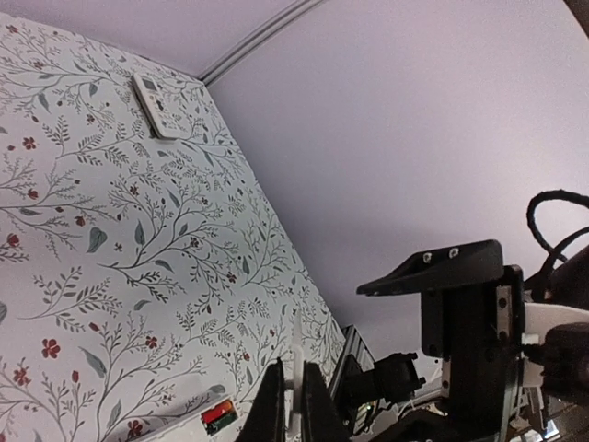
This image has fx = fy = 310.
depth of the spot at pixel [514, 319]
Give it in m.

approximately 0.144 m

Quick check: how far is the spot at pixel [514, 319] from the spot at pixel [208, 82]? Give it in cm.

approximately 80.6 cm

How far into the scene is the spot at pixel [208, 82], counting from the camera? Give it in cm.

approximately 74.7 cm

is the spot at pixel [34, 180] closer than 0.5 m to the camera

yes

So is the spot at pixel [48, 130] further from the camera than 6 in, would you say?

yes

